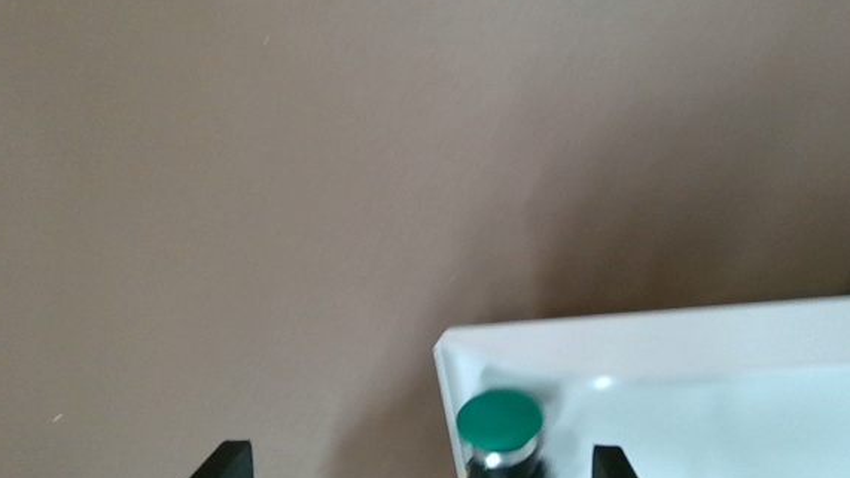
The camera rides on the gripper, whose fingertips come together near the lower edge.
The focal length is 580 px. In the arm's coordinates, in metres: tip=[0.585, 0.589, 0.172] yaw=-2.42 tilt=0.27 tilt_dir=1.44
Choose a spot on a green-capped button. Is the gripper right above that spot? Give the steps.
Green-capped button: at (499, 419)
Where the gripper would land: (506, 266)
Error right in the image ≈ 0.009 m
Error up in the image ≈ -0.038 m
Image right, in the arm's axes = (cos(yaw), sin(yaw)) = (cos(-2.42), sin(-2.42)) = (-0.751, -0.661)
Image up, in the arm's axes = (-sin(yaw), cos(yaw)) = (0.661, -0.751)
Move = error right × image right + error up × image up = 0.009 × (-0.751, -0.661) + (-0.038) × (0.661, -0.751) = (-0.032, 0.023) m
Target = tip + move = (0.585, 0.589) + (-0.032, 0.023) = (0.553, 0.612) m
Distance to move = √((-0.032)² + 0.023²) = 0.039 m
Lined up (within 0.02 m)? 0.039 ≥ 0.02, so no
